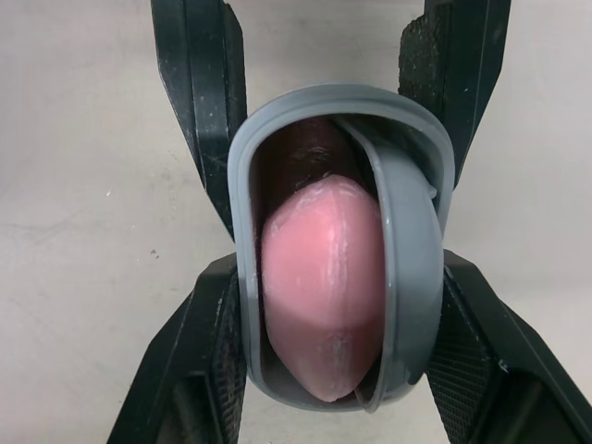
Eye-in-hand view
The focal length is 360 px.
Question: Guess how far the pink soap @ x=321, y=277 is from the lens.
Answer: approximately 2 inches

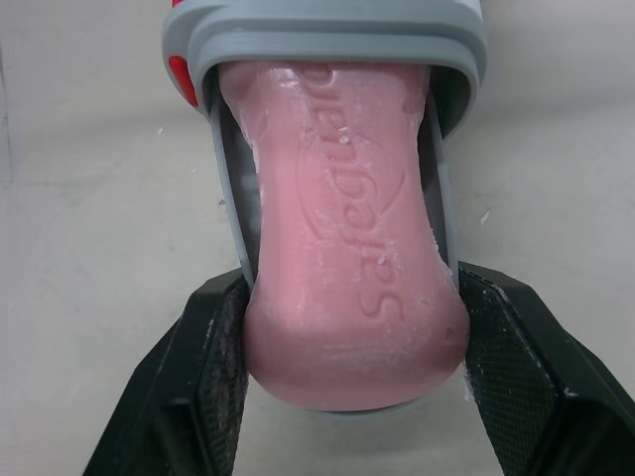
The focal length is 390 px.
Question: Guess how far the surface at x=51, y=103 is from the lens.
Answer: approximately 5 inches

